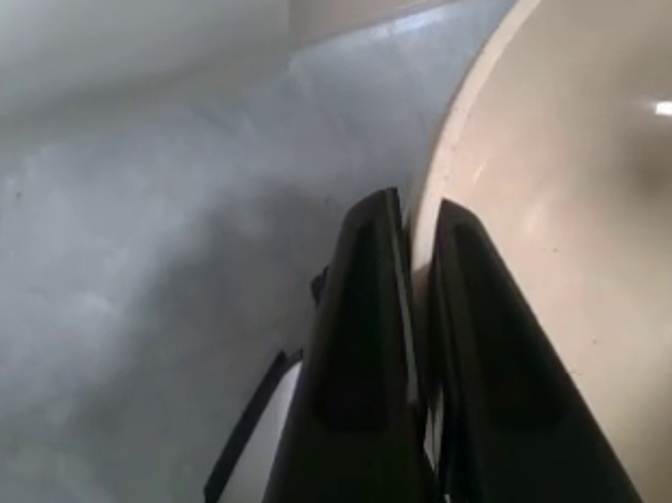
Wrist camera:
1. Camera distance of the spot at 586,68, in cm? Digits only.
14.4
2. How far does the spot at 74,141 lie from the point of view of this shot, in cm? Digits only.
67.3
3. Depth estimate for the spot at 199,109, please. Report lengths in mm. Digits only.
700
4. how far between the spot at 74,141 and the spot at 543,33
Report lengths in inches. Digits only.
24.4
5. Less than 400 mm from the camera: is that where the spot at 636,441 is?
Yes
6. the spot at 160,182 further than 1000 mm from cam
No
